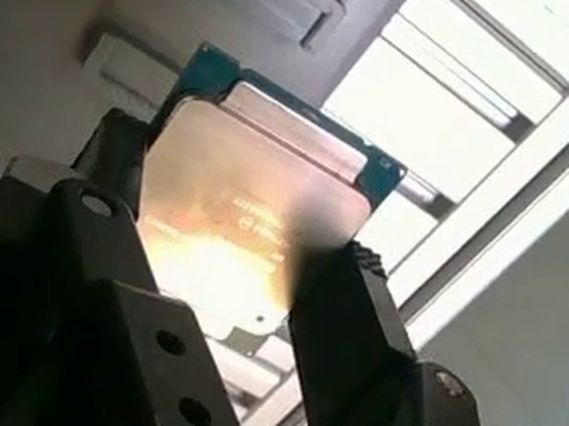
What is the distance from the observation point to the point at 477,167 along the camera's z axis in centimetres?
30.0

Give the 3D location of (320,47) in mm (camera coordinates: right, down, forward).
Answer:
(11, -53, 259)

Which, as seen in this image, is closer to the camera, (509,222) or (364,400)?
(364,400)

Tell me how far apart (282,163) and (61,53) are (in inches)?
5.70

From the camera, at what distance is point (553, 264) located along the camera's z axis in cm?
137.5

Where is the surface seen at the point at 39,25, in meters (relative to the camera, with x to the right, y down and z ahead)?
(-0.078, -0.060, 0.249)

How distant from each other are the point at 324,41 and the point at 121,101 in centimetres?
6.9

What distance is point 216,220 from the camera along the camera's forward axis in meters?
0.14

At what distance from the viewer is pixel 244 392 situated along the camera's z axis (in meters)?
0.34

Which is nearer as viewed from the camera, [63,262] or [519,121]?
[63,262]

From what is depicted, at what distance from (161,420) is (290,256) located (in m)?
0.07

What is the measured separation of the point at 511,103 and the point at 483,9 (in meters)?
0.04

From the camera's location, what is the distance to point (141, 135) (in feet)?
0.45

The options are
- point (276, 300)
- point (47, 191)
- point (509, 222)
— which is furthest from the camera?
point (509, 222)

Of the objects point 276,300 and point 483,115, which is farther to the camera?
point 483,115

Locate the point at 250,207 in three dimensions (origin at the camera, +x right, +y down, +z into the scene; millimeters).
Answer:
(-6, -1, 139)

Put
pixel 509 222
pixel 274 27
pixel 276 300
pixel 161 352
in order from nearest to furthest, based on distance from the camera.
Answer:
pixel 161 352 < pixel 276 300 < pixel 274 27 < pixel 509 222

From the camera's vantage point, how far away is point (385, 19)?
0.26 m

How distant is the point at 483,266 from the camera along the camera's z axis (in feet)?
1.04

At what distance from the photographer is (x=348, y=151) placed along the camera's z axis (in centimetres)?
13.9

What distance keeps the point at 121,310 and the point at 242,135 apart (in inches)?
2.12

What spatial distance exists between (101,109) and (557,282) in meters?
1.26

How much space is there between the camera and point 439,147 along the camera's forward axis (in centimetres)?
29.4
